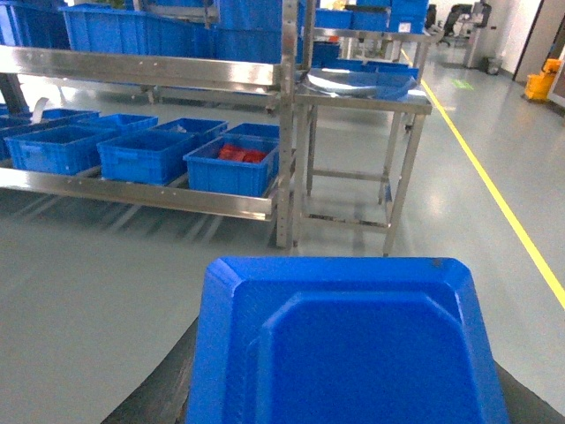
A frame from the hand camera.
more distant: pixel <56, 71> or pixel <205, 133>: pixel <205, 133>
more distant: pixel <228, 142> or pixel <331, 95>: pixel <228, 142>
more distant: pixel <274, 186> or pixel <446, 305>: pixel <274, 186>
